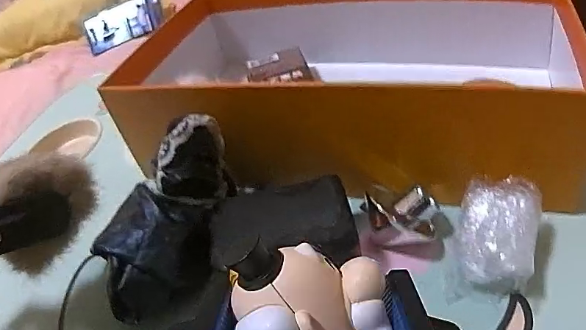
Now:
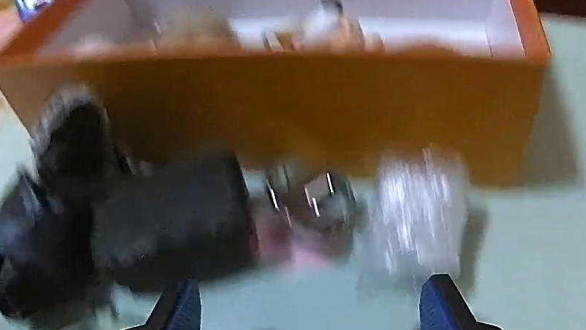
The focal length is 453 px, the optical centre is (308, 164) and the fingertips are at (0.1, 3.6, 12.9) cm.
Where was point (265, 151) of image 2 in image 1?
[357, 175]
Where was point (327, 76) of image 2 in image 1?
[405, 111]
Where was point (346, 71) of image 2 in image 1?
[422, 105]
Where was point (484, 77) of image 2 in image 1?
[547, 113]
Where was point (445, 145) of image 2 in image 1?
[516, 170]
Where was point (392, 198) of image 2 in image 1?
[478, 213]
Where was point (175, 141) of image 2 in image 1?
[278, 164]
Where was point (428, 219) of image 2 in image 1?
[509, 230]
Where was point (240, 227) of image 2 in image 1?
[346, 238]
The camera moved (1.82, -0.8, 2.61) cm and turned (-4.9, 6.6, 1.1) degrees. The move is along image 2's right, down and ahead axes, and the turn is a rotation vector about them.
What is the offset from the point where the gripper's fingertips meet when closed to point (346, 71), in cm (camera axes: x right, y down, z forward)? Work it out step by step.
Same point in image 1: (422, 105)
Lens distortion: too large to triangulate
Depth ≈ 14.0 cm
Right of the camera = (x - centre x) * depth / focal length = (346 - 308) * 14.0 / 453 = 1.2 cm
Down from the camera = (y - centre y) * depth / focal length = (71 - 164) * 14.0 / 453 = -2.9 cm
Offset = (right, down, depth) - fingertips = (1.2, -2.9, 14.0) - (0.1, 3.6, 12.9) = (1.1, -6.5, 1.1) cm
Between the fingers? no
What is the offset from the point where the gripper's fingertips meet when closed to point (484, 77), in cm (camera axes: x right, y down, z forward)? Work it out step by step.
Same point in image 1: (547, 113)
Lens distortion: too large to triangulate
Depth ≈ 13.0 cm
Right of the camera ≈ 5.4 cm
Down from the camera ≈ -2.7 cm
Offset = (right, down, depth) - fingertips = (5.4, -2.7, 13.0) - (0.1, 3.6, 12.9) = (5.3, -6.3, 0.1) cm
Between the fingers? no
